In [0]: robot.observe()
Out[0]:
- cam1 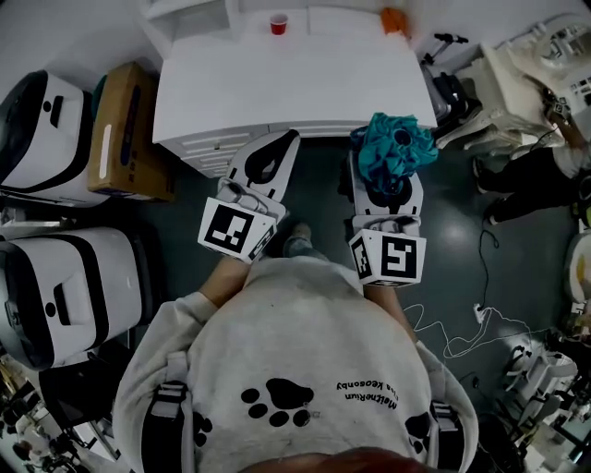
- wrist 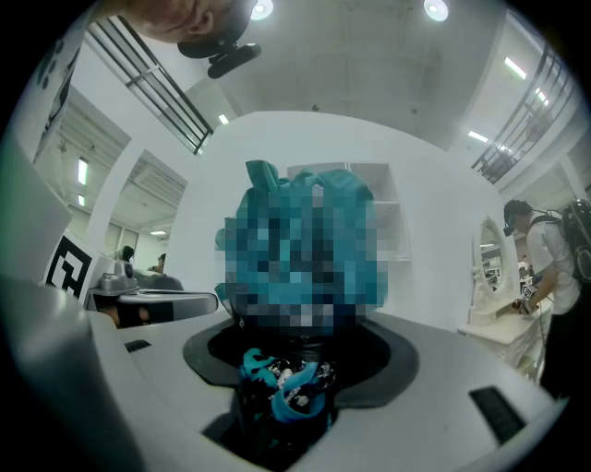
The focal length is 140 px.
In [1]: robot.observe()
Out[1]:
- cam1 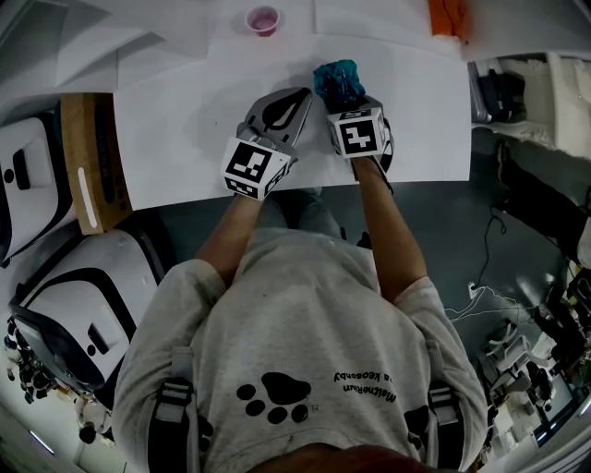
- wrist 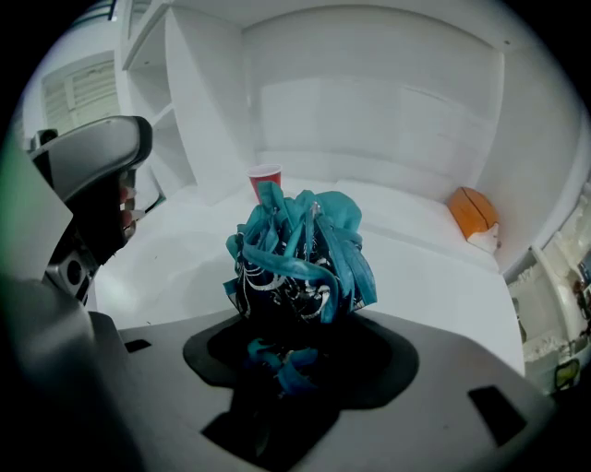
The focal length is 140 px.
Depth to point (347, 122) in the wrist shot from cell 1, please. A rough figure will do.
approximately 0.3 m
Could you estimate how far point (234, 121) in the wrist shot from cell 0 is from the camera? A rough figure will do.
approximately 2.0 m
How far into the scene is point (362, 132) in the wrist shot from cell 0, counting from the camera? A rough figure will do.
approximately 1.2 m
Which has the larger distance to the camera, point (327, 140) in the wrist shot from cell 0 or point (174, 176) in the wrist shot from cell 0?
point (174, 176) in the wrist shot from cell 0
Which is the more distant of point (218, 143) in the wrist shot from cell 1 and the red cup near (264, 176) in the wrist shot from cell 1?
point (218, 143) in the wrist shot from cell 1
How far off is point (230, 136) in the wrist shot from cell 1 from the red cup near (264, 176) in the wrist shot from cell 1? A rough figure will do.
approximately 0.2 m
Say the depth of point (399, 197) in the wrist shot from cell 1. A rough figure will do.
approximately 0.3 m
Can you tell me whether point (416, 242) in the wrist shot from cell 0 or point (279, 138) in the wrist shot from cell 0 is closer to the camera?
point (416, 242) in the wrist shot from cell 0
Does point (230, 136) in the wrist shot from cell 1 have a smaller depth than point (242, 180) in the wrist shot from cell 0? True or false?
true
